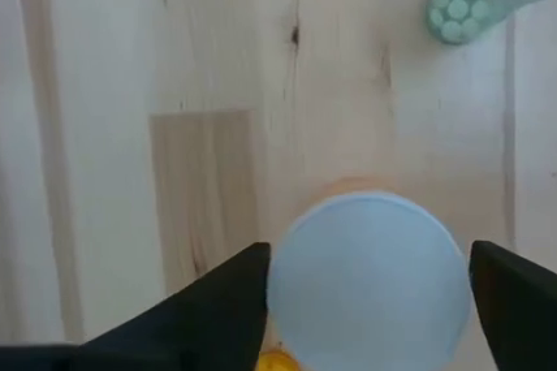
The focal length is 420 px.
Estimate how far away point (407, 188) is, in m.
0.158
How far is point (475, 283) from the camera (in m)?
0.106
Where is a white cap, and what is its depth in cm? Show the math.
Pixel: (368, 294)
Opposite edges: (275, 256), (463, 325)
Apparent span = sqrt((463 - 275)^2 + (325 - 256)^2) = 200 px
Real span ≈ 4.6 cm
Depth = focal length * real span / apparent span = 420 * 4.6 / 200 = 9.7 cm
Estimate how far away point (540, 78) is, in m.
0.152
